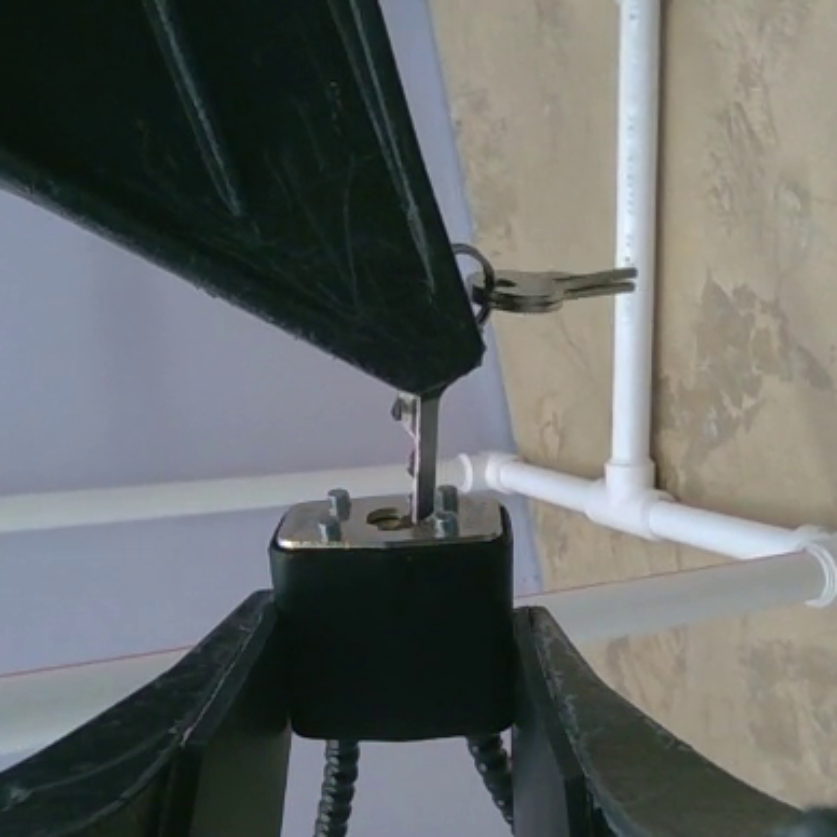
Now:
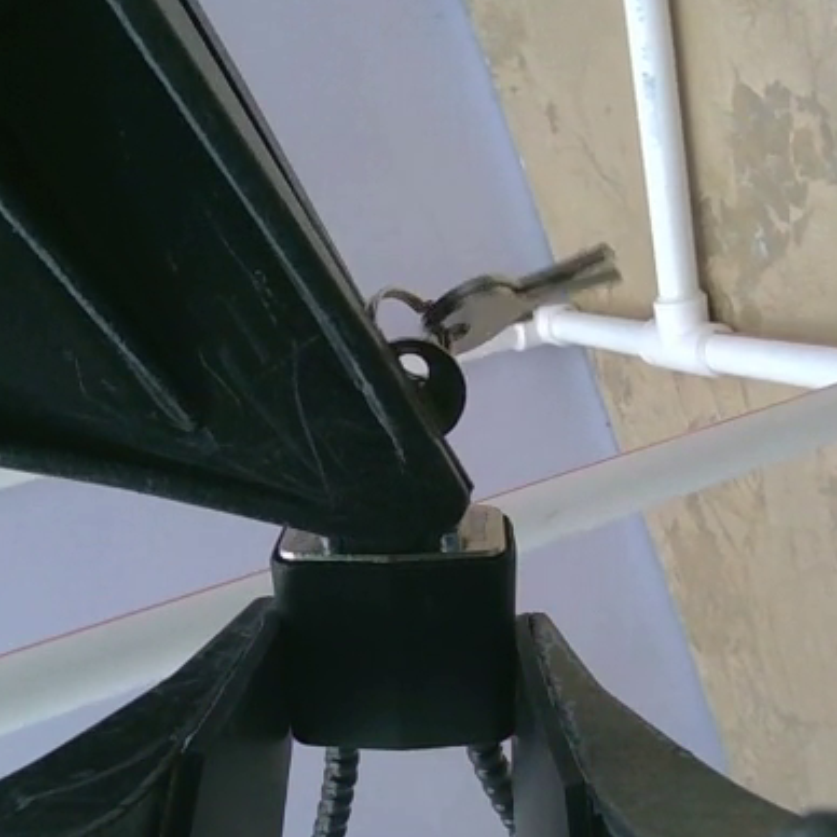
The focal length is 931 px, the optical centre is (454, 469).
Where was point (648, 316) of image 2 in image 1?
[597, 475]
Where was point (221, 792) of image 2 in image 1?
on the gripper
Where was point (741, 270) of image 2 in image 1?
[690, 446]
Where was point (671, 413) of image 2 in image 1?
[604, 571]
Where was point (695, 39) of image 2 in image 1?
[675, 238]
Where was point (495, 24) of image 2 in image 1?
[488, 194]
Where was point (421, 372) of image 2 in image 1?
moved
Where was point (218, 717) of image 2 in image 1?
on the gripper
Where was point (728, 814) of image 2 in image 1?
on the gripper
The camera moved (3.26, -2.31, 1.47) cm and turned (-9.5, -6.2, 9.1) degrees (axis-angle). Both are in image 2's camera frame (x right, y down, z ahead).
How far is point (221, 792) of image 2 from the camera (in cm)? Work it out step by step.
In image 1: it moves with the camera, so can't triangulate
Estimated depth ≈ 8.9 cm
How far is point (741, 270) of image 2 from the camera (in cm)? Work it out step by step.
In image 1: (690, 446)
Lens distortion: small
Without the rotation = (690, 446) rotated by (9.5, 6.2, -9.1) degrees = (787, 239)
Disparity in x = 787 − 741 = 46 px
Pixels from centre = 787 − 454 = 333 px
Depth = (focal length × move right − pixels from centre × move ahead) ÷ disparity = (931 × 3.26 − 333 × 1.47) ÷ 46 = (3035.06 − 489.51) ÷ 46 = 2545.55 ÷ 46 = 55.3 cm
